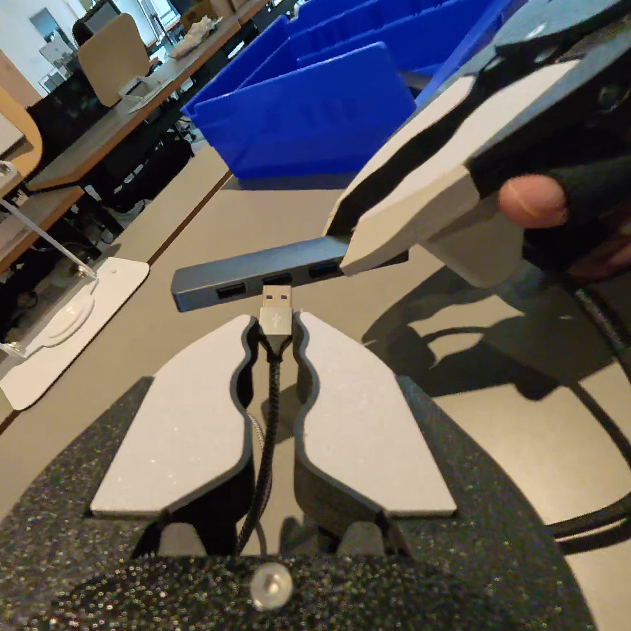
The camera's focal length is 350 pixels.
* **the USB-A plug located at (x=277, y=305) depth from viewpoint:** 0.142 m
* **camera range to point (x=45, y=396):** 0.341 m
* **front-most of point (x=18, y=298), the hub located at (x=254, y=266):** the hub located at (x=254, y=266)
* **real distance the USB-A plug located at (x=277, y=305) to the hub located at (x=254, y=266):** 0.026 m
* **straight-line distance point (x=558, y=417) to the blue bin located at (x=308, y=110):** 0.311 m
